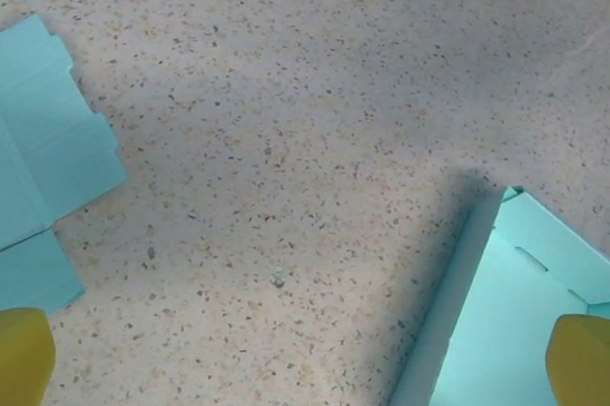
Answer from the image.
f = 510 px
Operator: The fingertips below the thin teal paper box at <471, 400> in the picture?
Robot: No.
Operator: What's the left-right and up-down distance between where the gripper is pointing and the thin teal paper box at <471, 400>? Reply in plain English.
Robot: To line the gripper up with the thin teal paper box at <471, 400>, it should move 91 mm to the right and 163 mm down.
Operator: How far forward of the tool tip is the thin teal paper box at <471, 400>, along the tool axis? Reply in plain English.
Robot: The forward distance from the fingertips along the gripper's pointing direction to the thin teal paper box at <471, 400> is 110 mm.
